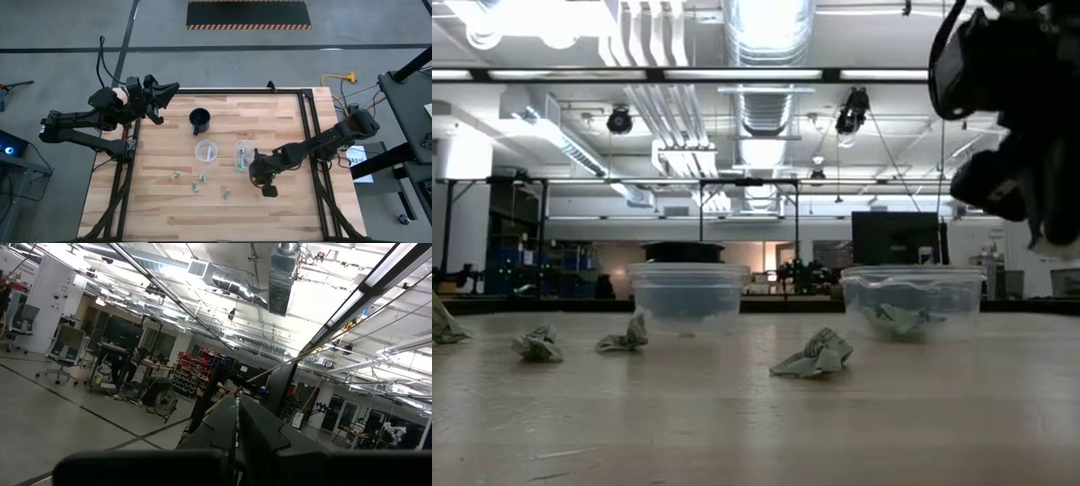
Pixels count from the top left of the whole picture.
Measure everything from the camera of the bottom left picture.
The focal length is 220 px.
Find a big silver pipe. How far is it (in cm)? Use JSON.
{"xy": [283, 276], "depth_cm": 265.6}
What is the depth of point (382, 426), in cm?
440.2
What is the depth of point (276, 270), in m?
2.592
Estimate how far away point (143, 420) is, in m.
3.436
